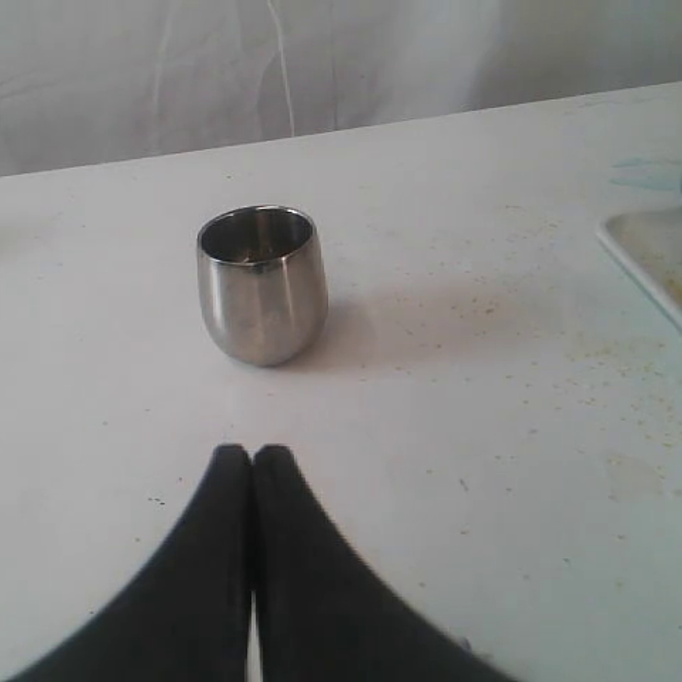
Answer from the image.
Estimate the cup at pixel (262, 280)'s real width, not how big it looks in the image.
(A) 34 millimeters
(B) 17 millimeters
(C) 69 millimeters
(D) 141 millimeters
C
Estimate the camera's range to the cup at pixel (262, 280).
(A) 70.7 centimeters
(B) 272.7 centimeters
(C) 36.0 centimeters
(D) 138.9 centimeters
C
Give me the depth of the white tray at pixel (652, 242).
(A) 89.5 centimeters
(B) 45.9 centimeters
B
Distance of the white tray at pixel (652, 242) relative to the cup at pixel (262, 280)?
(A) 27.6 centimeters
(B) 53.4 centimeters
A
